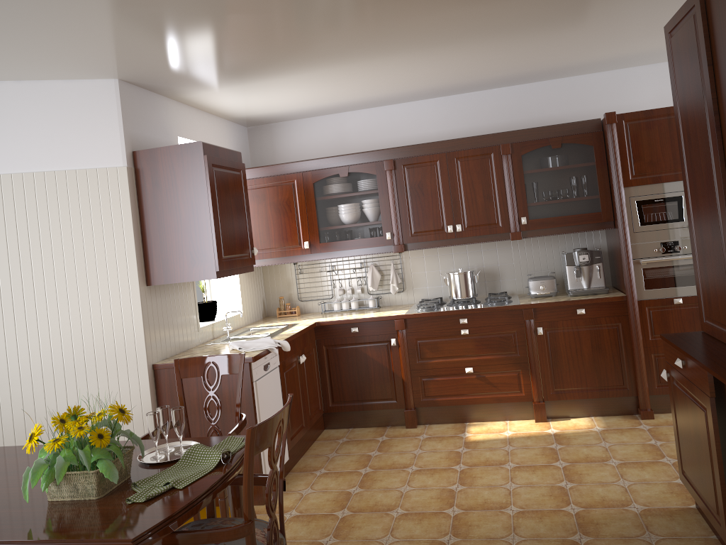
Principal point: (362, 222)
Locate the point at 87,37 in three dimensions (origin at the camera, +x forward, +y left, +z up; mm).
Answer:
(2862, 1258, 844)

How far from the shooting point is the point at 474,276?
4.68 metres

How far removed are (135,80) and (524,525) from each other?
10.2 feet

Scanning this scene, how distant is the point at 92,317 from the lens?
11.2 ft

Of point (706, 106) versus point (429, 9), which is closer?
point (706, 106)

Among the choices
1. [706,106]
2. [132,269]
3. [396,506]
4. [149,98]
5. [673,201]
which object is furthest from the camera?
[673,201]

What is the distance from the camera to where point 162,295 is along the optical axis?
3.75 meters

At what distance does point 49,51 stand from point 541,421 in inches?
146

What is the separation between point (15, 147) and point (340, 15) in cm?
189

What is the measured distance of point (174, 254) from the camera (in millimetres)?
3558

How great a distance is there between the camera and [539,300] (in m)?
4.41

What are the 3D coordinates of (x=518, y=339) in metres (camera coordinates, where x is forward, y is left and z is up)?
(4.36, -1.08, -0.81)

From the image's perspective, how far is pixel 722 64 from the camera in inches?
90.3

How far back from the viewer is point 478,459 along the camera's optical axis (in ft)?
12.3

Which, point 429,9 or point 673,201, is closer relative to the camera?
point 429,9

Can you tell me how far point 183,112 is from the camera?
4.28 m

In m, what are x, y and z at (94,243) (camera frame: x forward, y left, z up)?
(3.45, 1.48, -0.11)

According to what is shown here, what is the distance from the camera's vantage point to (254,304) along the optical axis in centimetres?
510

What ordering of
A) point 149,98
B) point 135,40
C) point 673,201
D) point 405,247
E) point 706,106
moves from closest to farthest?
point 706,106 < point 135,40 < point 149,98 < point 673,201 < point 405,247

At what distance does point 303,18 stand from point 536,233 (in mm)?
2393

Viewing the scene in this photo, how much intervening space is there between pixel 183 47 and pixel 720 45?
2.38 metres

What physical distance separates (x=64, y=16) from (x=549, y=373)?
359 cm

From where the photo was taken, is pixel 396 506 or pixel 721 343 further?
pixel 396 506
